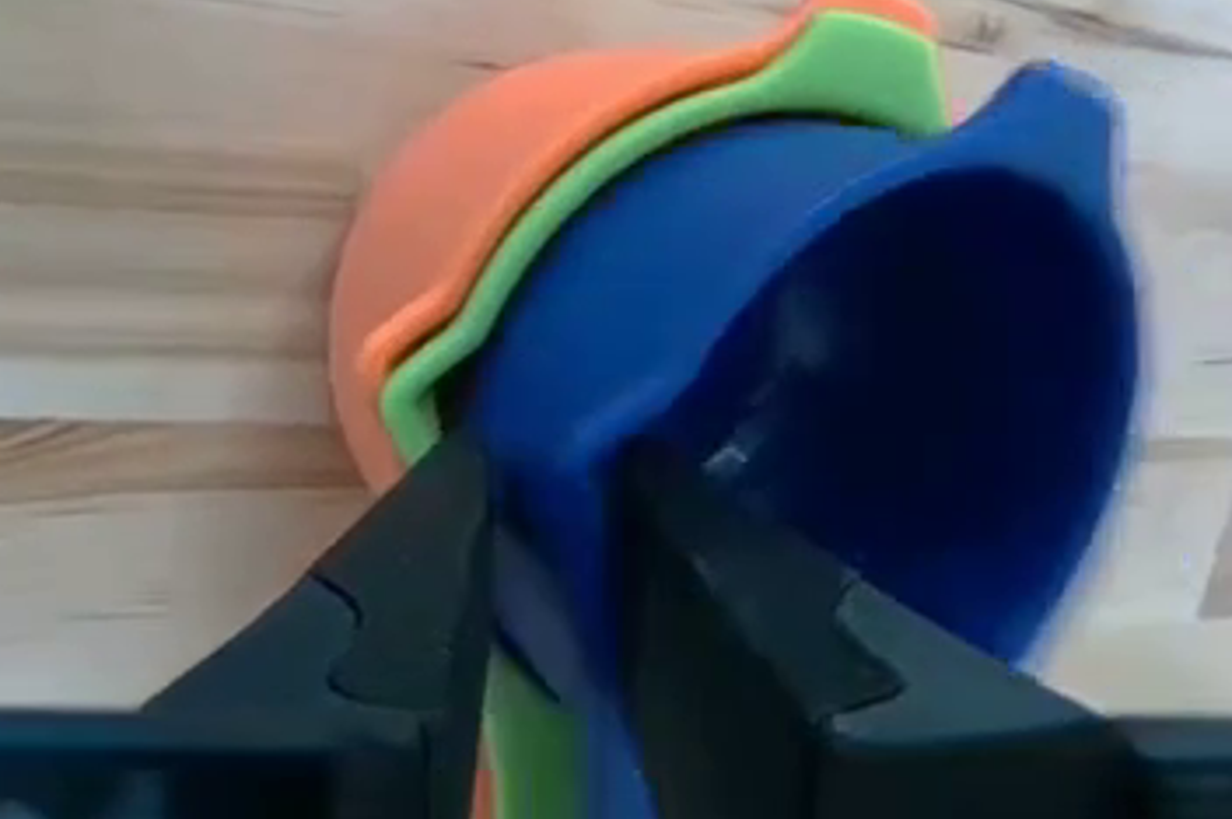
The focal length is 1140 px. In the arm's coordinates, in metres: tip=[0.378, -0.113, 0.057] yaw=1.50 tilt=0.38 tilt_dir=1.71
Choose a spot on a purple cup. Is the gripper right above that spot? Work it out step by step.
Purple cup: pixel (866, 407)
Spot straight below the gripper: (559, 487)
Error right in the image ≈ 0.063 m
Error up in the image ≈ -0.012 m (measured in the arm's xy plane; from this camera angle, the point appears above the landing spot)
Image right, in the arm's axes = (cos(yaw), sin(yaw)) = (cos(1.50), sin(1.50)) = (0.071, 0.997)
Image up, in the arm's axes = (-sin(yaw), cos(yaw)) = (-0.997, 0.071)
Move = error right × image right + error up × image up = 0.063 × (0.071, 0.997) + (-0.012) × (-0.997, 0.071) = (0.016, 0.062) m
New position = tip + move = (0.378, -0.113) + (0.016, 0.062) = (0.394, -0.051) m
Distance to move = √(0.016² + 0.062²) = 0.064 m
Lined up (within 0.02 m)? 0.064 ≥ 0.02, so no
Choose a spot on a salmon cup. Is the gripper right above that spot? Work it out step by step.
Salmon cup: pixel (411, 229)
Spot straight below the gripper: (559, 487)
Error right in the image ≈ 0.001 m
Error up in the image ≈ 0.016 m
Image right, in the arm's axes = (cos(yaw), sin(yaw)) = (cos(1.50), sin(1.50)) = (0.071, 0.997)
Image up, in the arm's axes = (-sin(yaw), cos(yaw)) = (-0.997, 0.071)
Move = error right × image right + error up × image up = 0.001 × (0.071, 0.997) + 0.016 × (-0.997, 0.071) = (-0.016, 0.002) m
New position = tip + move = (0.378, -0.113) + (-0.016, 0.002) = (0.362, -0.111) m
Distance to move = √((-0.016)² + 0.002²) = 0.016 m
Lined up (within 0.02 m)? 0.016 < 0.02, so yes
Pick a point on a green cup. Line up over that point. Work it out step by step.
Green cup: pixel (817, 92)
Spot straight below the gripper: (559, 487)
Error right in the image ≈ 0.037 m
Error up in the image ≈ 0.036 m
Image right, in the arm's axes = (cos(yaw), sin(yaw)) = (cos(1.50), sin(1.50)) = (0.071, 0.997)
Image up, in the arm's axes = (-sin(yaw), cos(yaw)) = (-0.997, 0.071)
Move = error right × image right + error up × image up = 0.037 × (0.071, 0.997) + 0.036 × (-0.997, 0.071) = (-0.033, 0.039) m
New position = tip + move = (0.378, -0.113) + (-0.033, 0.039) = (0.345, -0.074) m
Distance to move = √((-0.033)² + 0.039²) = 0.051 m
Lined up to begin with (within 0.02 m)? 0.051 ≥ 0.02, so no
